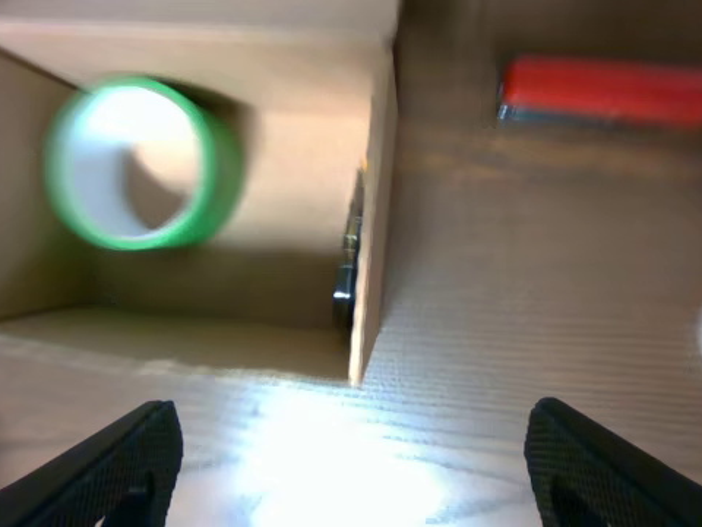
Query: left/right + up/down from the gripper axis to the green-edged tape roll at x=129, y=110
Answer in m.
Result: 0.13 metres left, 0.04 metres up
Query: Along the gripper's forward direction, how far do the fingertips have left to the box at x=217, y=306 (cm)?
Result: ~19 centimetres
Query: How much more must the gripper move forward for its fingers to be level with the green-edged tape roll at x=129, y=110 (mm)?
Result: ~205 millimetres
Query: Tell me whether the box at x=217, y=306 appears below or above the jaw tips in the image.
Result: above
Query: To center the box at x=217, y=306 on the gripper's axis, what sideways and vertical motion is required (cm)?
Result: 9 centimetres left, 8 centimetres down
